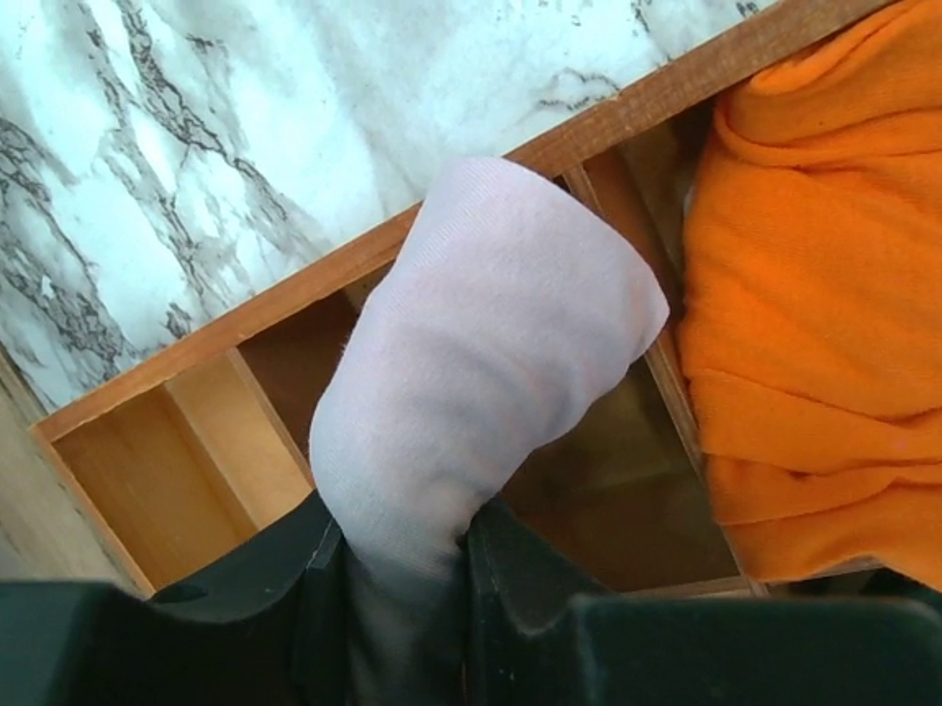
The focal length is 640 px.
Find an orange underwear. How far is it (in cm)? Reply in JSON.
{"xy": [821, 326], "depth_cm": 9.9}
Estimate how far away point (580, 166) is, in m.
0.10
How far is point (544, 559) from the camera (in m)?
0.09
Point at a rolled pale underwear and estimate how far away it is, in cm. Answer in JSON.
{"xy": [477, 359], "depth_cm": 9.0}
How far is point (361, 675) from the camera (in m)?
0.10
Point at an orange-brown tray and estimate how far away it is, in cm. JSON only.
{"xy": [225, 323], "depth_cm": 14.1}
